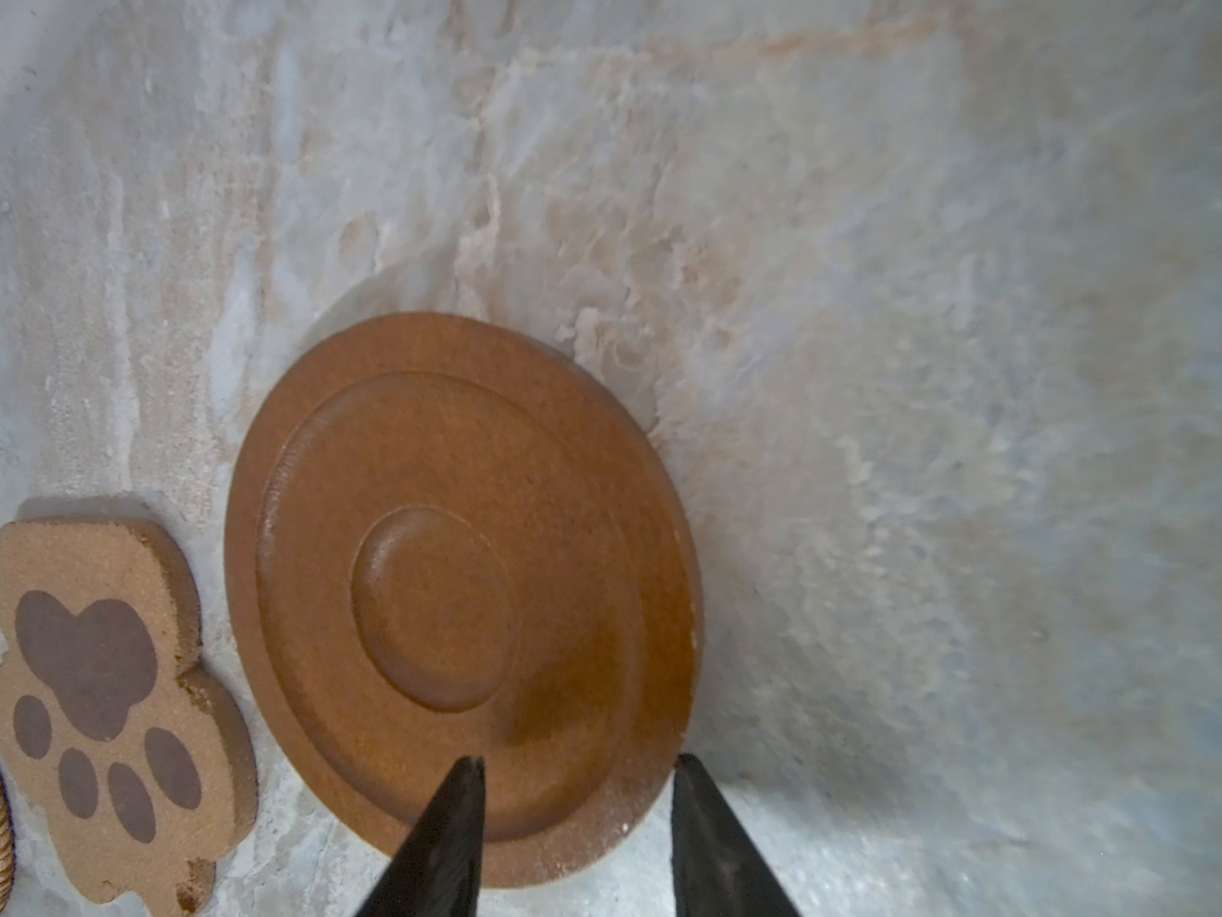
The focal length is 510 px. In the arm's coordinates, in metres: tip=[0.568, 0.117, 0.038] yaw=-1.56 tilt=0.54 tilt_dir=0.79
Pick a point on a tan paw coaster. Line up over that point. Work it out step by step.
Tan paw coaster: pixel (121, 733)
Where the gripper would land: (569, 774)
Gap right in the picture ~ -0.142 m
Gap up in the picture ~ -0.021 m, after correcting for the viewing angle (in raw pixels, the point is above the landing spot)
Picture right, in the arm's axes = (cos(yaw), sin(yaw)) = (cos(-1.56), sin(-1.56)) = (0.011, -1.000)
Picture up, in the arm's axes = (-sin(yaw), cos(yaw)) = (1.000, 0.011)
Move = gap right * picture right + gap up * picture up = -0.142 * (0.011, -1.000) + (-0.021) * (1.000, 0.011) = (-0.023, 0.142) m
New position = tip + move = (0.568, 0.117) + (-0.023, 0.142) = (0.545, 0.259) m
Length of the move = sqrt((-0.023)**2 + 0.142**2) = 0.144 m
Lined up before the move (within 0.02 m)? 0.144 >= 0.02, so no
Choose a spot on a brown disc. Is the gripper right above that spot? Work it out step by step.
Brown disc: pixel (463, 578)
Where the gripper would land: (569, 774)
Gap right in the picture ~ -0.023 m
Gap up in the picture ~ 0.033 m
Picture right, in the arm's axes = (cos(yaw), sin(yaw)) = (cos(-1.56), sin(-1.56)) = (0.011, -1.000)
Picture up, in the arm's axes = (-sin(yaw), cos(yaw)) = (1.000, 0.011)
Move = gap right * picture right + gap up * picture up = -0.023 * (0.011, -1.000) + 0.033 * (1.000, 0.011) = (0.033, 0.023) m
New position = tip + move = (0.568, 0.117) + (0.033, 0.023) = (0.601, 0.140) m
Length of the move = sqrt(0.033**2 + 0.023**2) = 0.040 m
Lined up (within 0.02 m)? 0.040 >= 0.02, so no
